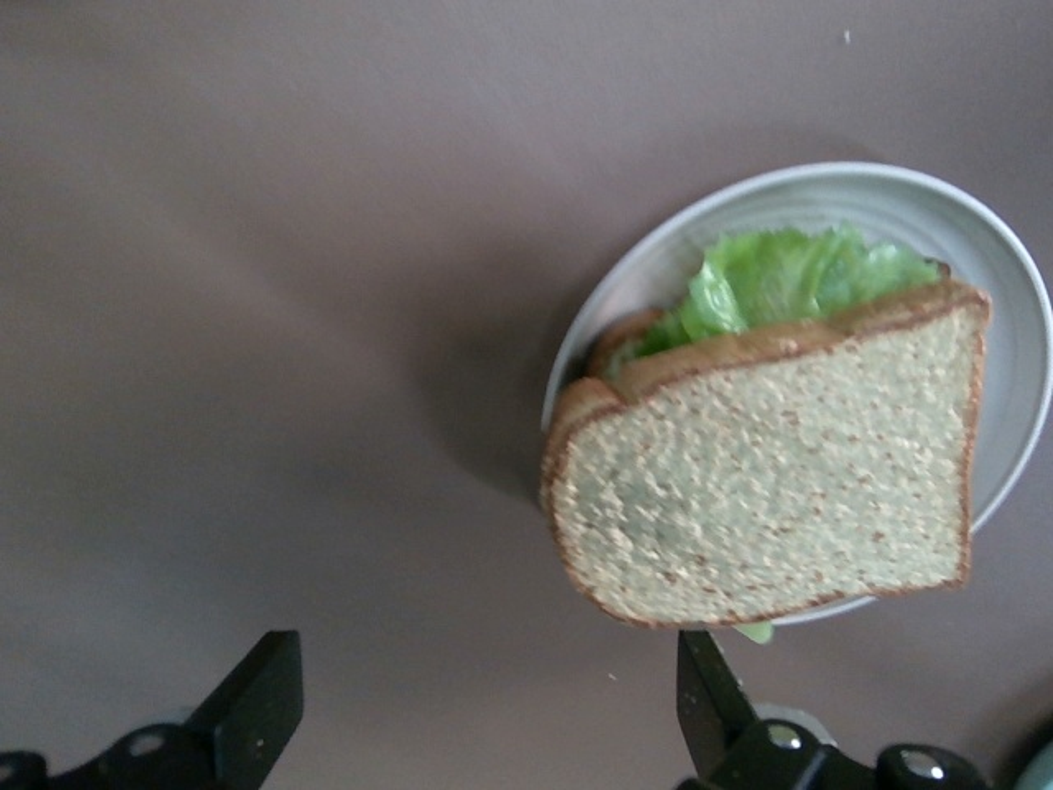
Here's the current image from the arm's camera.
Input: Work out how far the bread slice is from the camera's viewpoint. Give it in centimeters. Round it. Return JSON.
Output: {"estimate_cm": 20}
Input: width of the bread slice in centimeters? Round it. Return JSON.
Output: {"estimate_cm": 14}
